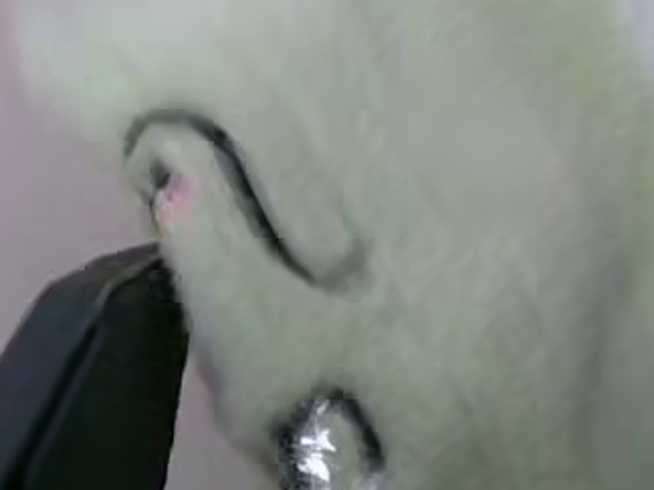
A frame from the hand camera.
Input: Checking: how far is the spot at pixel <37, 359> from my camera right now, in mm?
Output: ~71 mm.
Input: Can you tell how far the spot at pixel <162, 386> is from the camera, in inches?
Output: ~3.5 in.
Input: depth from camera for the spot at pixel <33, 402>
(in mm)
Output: ~67 mm.
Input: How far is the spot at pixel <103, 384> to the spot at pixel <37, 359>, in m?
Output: ~0.006 m.
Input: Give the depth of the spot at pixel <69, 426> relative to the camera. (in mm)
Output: ~68 mm.
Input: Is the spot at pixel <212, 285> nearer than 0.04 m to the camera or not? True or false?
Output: False.
